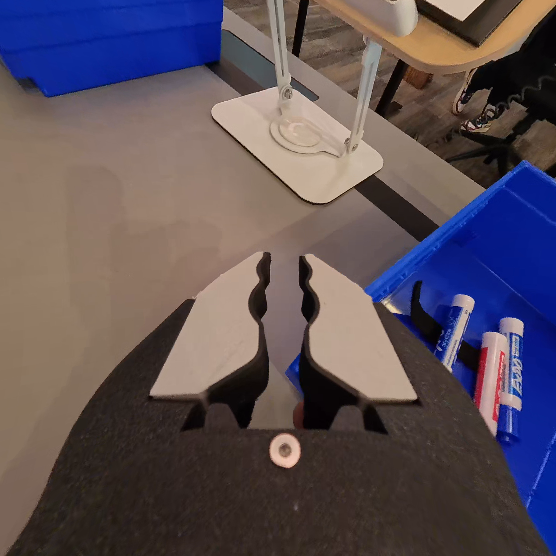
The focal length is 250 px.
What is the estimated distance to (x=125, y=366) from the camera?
6.9cm

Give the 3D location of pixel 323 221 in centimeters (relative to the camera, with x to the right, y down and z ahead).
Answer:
(5.5, -6.8, 29.8)

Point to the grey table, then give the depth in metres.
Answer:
(98, 206), 0.261 metres

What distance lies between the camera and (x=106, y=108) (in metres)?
0.331

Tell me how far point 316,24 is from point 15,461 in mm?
3450

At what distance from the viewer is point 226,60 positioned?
43.5cm

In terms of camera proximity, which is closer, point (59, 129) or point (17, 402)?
point (17, 402)

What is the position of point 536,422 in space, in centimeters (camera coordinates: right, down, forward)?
(23.4, 13.0, 22.1)

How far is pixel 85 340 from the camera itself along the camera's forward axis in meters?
0.202

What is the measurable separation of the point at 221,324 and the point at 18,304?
0.744ft

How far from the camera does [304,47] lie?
2.120 meters

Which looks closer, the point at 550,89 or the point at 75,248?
the point at 75,248

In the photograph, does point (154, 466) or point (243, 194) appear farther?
point (243, 194)

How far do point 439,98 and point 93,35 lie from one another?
270.2 centimetres

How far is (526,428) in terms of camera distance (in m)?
0.216

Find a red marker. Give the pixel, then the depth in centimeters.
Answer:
(492, 374), 21.7 centimeters

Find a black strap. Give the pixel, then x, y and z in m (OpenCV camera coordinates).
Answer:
[419,313], at (0.138, 0.034, 0.240)

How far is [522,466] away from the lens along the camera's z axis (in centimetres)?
20.1

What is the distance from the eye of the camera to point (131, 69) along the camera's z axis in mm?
357

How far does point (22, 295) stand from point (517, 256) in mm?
482
